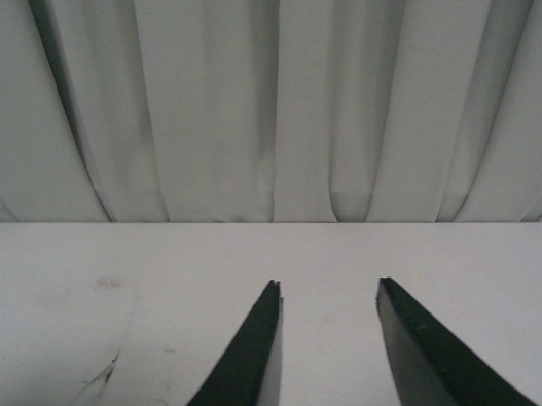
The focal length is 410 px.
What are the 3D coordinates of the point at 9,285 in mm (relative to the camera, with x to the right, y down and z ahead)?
(-304, 96, 481)

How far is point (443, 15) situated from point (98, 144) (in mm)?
397

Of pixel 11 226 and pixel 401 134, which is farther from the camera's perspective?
pixel 11 226

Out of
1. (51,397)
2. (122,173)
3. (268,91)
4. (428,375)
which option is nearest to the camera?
(428,375)

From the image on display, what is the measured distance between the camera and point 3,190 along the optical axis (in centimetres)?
54.3

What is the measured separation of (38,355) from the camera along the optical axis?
0.396 m

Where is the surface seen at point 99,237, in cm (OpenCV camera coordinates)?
(-23.0, 4.7, 55.4)

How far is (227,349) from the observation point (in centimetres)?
7.5

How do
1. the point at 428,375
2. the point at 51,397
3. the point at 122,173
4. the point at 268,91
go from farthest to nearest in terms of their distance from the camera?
the point at 122,173 > the point at 268,91 > the point at 51,397 > the point at 428,375

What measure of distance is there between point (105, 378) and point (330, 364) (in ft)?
0.671

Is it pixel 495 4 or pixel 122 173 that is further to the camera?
pixel 122 173

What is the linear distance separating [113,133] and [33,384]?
27.2cm

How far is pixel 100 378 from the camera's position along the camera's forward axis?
372 mm

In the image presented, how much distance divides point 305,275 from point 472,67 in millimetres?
284

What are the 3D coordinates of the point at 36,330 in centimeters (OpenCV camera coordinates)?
(-24.0, 13.1, 42.3)

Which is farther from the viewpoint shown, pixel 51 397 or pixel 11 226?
pixel 11 226

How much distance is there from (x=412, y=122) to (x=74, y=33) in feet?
1.184

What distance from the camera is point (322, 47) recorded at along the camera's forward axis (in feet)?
1.295

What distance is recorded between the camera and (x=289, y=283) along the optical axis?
0.472 metres

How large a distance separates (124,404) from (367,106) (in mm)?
379

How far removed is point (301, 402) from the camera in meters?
0.347

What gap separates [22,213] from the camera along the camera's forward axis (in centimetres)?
57.3

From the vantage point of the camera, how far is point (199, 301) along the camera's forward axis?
0.452 metres
